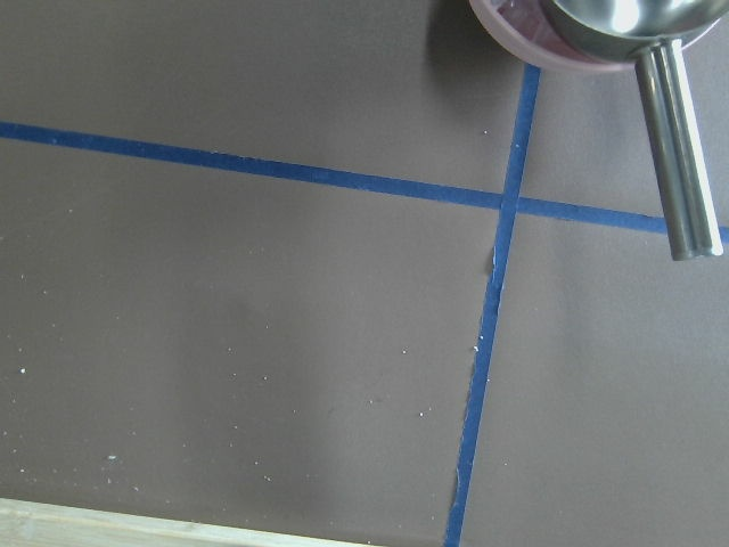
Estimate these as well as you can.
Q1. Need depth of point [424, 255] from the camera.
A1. 33.6 centimeters

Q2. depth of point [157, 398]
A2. 34.4 centimeters

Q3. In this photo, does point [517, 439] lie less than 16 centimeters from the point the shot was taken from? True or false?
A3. false

